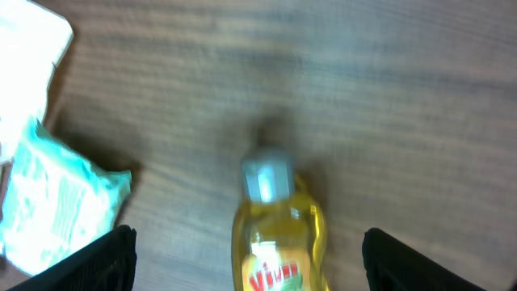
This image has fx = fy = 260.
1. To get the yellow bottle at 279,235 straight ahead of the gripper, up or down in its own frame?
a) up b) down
b)
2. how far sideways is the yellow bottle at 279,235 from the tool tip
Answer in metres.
Right: 0.013 metres.
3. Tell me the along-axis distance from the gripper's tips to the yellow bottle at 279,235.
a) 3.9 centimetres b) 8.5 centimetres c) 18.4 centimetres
a)
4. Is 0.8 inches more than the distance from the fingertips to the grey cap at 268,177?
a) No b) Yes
a)
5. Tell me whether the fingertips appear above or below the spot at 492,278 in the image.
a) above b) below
a)
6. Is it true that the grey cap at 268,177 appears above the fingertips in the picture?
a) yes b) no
a)
